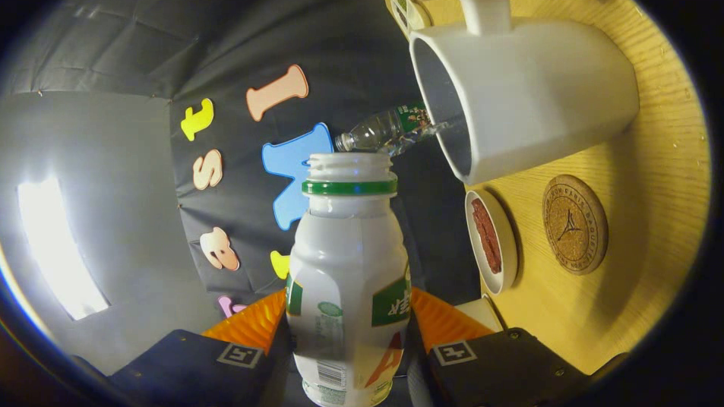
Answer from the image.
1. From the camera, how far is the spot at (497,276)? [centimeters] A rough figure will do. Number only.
35
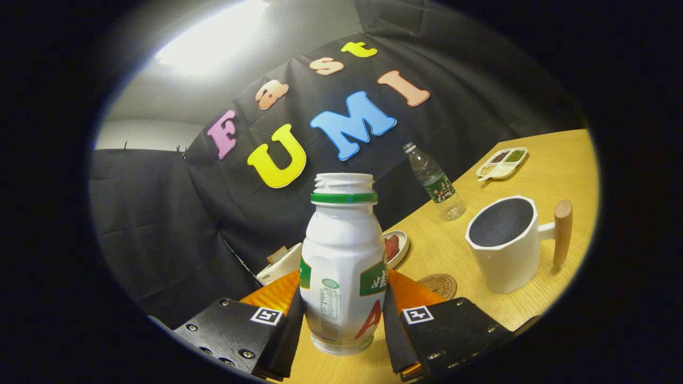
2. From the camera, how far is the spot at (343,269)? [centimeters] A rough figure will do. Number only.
8
